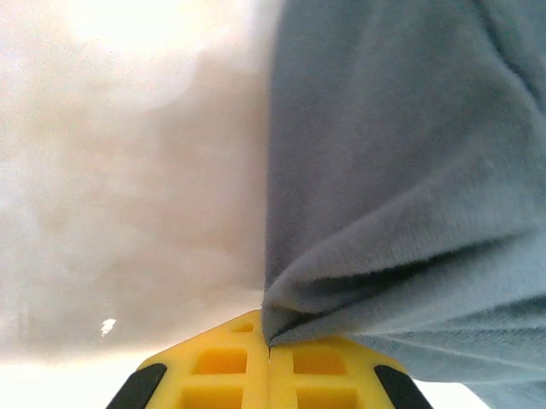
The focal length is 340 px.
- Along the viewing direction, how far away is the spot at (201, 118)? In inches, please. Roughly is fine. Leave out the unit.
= 4
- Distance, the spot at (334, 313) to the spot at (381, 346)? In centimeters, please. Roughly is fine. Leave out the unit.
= 4
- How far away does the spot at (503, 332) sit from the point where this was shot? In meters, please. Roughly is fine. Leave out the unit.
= 0.09
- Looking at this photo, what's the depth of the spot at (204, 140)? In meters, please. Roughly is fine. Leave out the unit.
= 0.10
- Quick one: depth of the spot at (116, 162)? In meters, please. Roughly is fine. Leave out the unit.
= 0.10
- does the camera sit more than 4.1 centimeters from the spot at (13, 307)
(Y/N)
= Y
